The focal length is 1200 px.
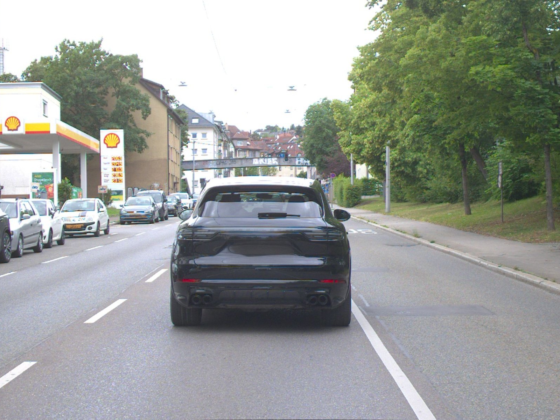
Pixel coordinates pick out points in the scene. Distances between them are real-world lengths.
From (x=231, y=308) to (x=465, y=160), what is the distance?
145 feet

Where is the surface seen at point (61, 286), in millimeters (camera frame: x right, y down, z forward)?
(-3583, 1240, 19651)

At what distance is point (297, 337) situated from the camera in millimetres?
12379

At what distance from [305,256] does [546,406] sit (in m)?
3.98

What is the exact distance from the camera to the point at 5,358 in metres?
10.9

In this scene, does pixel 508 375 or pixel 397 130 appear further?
pixel 397 130

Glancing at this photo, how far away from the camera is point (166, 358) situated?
11.0 meters

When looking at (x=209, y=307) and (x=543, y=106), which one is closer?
(x=209, y=307)

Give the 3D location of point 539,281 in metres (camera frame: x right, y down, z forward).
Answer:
(4.21, 1.15, 19.43)

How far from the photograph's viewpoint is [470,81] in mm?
38985

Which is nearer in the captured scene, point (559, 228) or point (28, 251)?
point (28, 251)

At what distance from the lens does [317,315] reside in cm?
1236

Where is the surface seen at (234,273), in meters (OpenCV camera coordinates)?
(-0.45, 0.63, 12.03)

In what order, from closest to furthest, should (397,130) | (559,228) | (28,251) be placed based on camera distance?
(28,251)
(559,228)
(397,130)

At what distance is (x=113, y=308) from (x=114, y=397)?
6693 millimetres

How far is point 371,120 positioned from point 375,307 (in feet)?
193

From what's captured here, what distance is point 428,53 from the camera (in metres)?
34.8

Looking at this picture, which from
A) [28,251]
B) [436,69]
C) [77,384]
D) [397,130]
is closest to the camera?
[77,384]

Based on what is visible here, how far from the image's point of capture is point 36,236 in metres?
31.1

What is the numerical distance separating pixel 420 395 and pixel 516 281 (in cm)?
1166

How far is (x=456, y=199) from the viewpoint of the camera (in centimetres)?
6162

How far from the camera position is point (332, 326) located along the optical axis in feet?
41.9

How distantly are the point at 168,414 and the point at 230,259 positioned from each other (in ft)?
13.0
